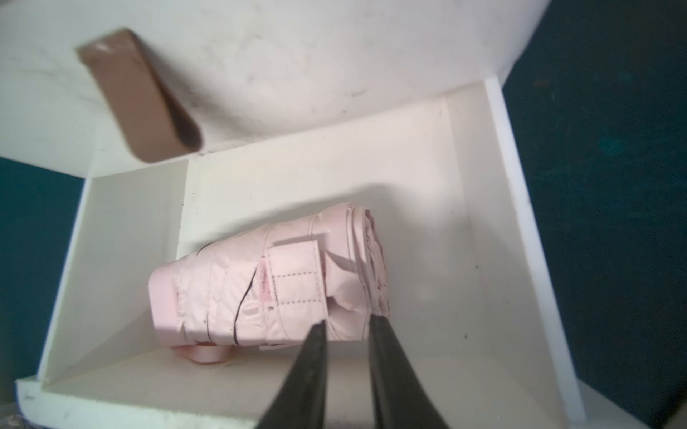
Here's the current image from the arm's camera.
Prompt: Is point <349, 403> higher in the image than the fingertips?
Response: no

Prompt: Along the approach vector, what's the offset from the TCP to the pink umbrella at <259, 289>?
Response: roughly 2.9 centimetres

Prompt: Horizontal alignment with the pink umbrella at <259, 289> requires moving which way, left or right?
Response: left

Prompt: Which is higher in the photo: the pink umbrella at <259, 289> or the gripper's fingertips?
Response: the pink umbrella at <259, 289>

